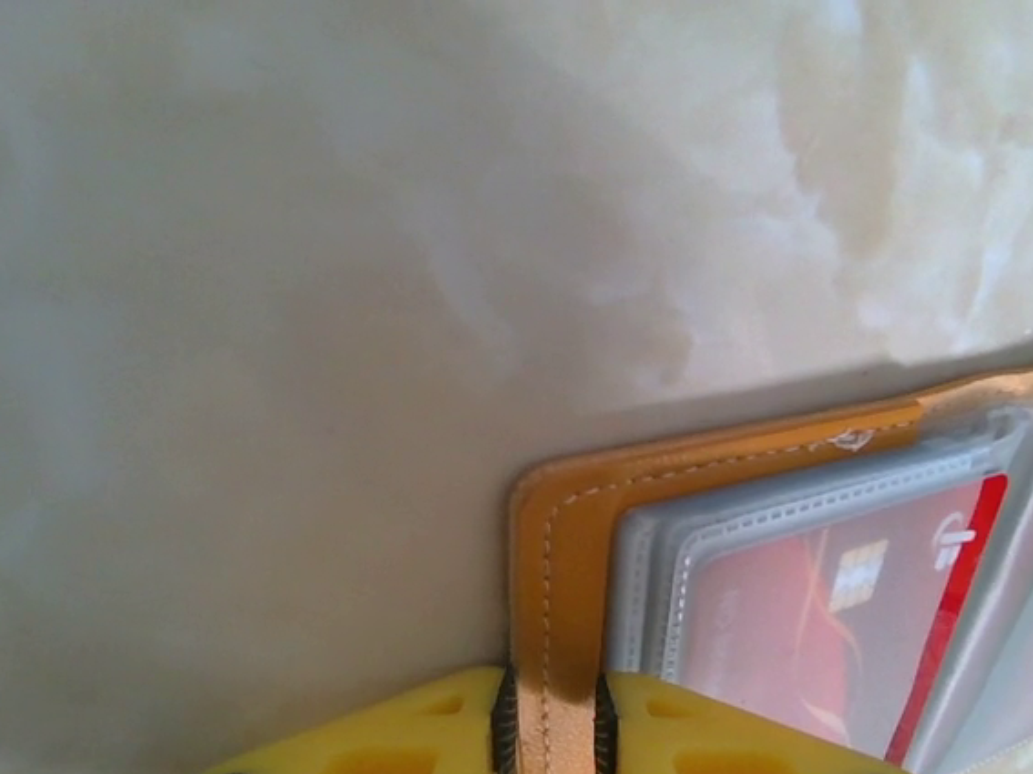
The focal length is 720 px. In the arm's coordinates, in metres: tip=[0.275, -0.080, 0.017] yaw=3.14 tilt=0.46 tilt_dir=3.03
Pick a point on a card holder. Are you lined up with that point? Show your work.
Card holder: at (560, 547)
Spot straight below the gripper: (557, 704)
Gap right in the image ≈ 0.001 m
Gap up in the image ≈ 0.025 m
Image right, in the arm's axes = (cos(yaw), sin(yaw)) = (cos(3.14), sin(3.14)) = (-1.000, 0.002)
Image up, in the arm's axes = (-sin(yaw), cos(yaw)) = (-0.002, -1.000)
Move = gap right · image right + gap up · image up = 0.001 · (-1.000, 0.002) + 0.025 · (-0.002, -1.000) = (-0.001, -0.025) m
New position = tip + move = (0.275, -0.080) + (-0.001, -0.025) = (0.274, -0.105) m
Length of the move = √((-0.001)² + (-0.025)²) = 0.025 m
Lined up (within 0.02 m)? 0.025 ≥ 0.02, so no
